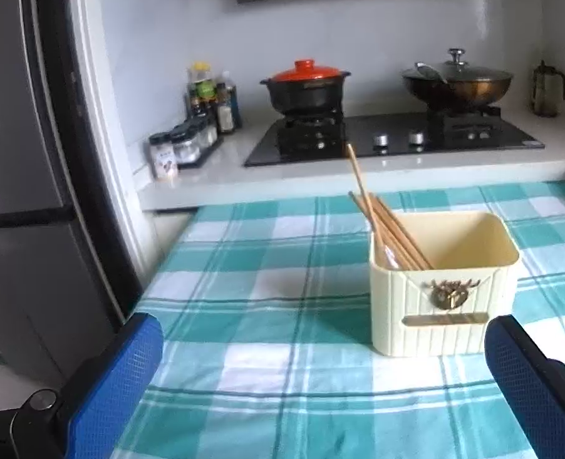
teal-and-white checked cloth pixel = x=300, y=425
